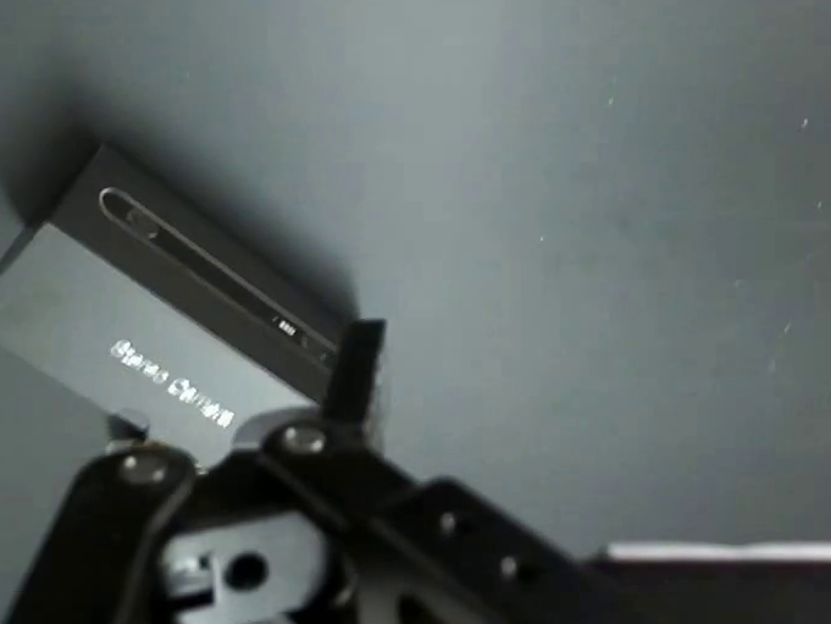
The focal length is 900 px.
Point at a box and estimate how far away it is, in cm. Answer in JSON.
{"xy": [132, 330], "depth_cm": 45.2}
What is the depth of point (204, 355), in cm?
46.3
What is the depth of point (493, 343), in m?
0.604
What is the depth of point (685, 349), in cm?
62.3
